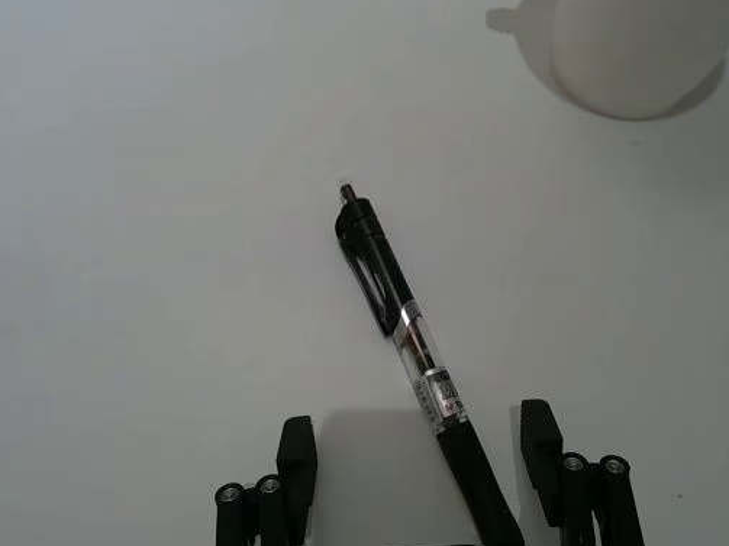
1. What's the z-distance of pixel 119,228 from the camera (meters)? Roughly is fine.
Roughly 0.21 m from the viewpoint.
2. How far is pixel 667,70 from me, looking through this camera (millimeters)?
192 mm.
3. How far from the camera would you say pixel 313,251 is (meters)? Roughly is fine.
Maybe 0.20 m.
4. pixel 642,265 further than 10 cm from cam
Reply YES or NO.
YES
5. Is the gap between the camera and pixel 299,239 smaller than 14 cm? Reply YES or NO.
NO
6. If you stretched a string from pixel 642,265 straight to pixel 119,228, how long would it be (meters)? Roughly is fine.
It comes to 0.19 m.
